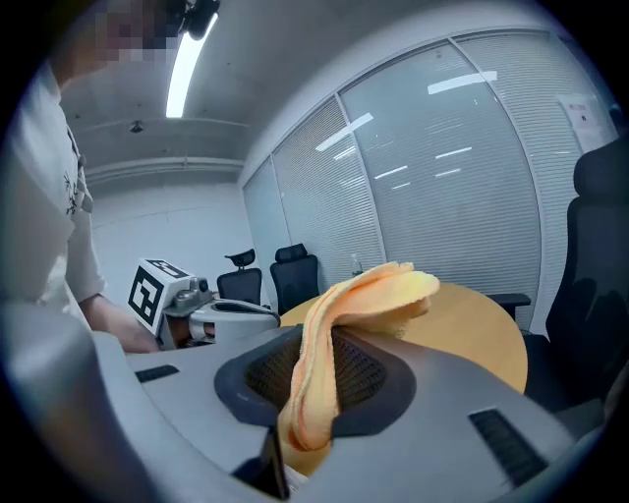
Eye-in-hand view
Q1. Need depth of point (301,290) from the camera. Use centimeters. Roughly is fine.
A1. It's about 148 cm away.

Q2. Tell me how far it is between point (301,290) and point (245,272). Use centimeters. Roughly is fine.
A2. Just about 58 cm.

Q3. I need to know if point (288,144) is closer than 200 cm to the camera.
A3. yes

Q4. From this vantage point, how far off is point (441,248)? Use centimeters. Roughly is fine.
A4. About 78 cm.

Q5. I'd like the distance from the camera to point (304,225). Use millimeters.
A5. About 1569 mm.

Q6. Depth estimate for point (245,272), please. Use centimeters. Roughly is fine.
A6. Estimated at 136 cm.

